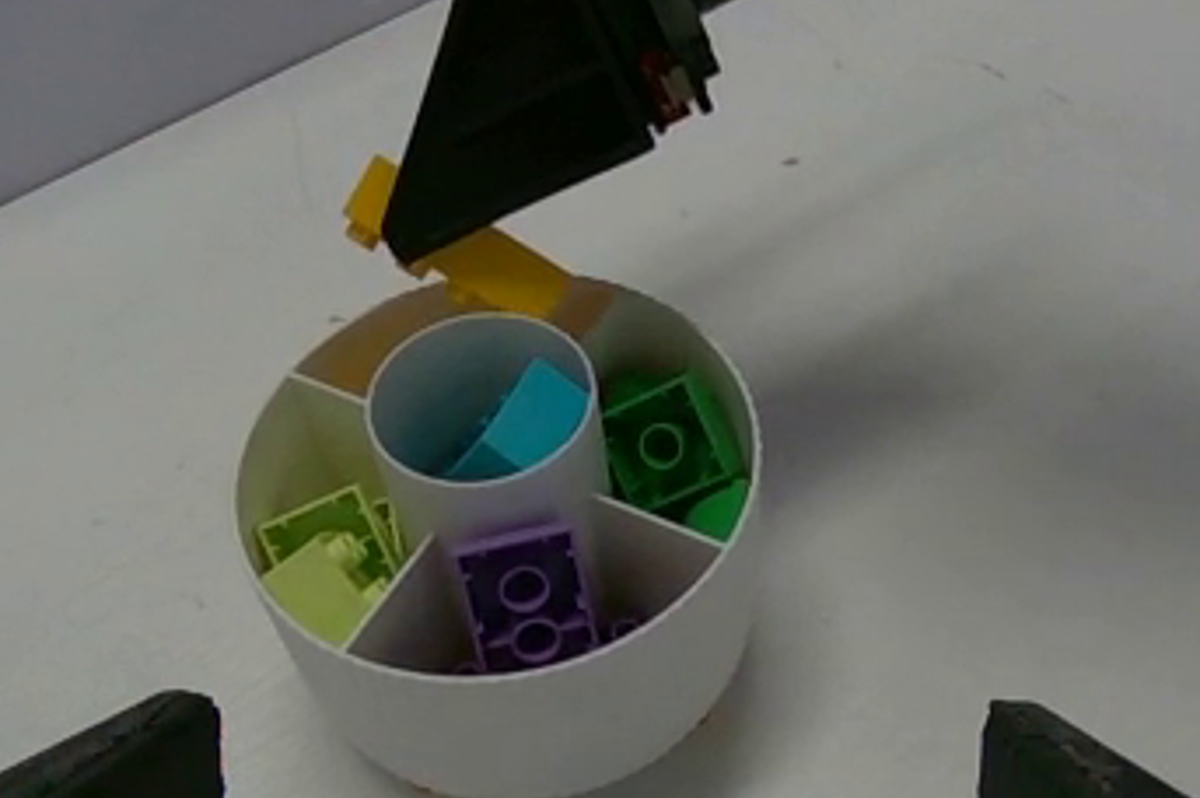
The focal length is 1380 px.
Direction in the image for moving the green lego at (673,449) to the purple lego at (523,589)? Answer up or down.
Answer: Down
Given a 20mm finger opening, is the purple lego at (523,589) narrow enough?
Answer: No
